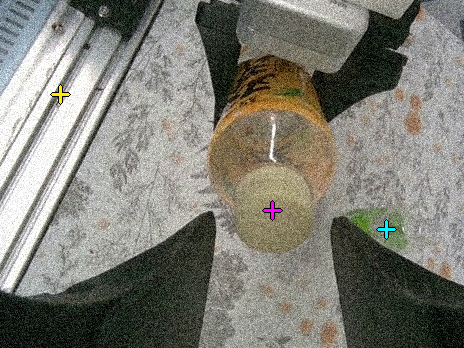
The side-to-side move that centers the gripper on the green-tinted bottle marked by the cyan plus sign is 5 inches to the right.
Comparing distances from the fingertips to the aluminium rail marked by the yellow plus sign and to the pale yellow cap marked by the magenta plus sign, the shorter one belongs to the pale yellow cap.
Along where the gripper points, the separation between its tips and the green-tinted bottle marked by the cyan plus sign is 6 inches.
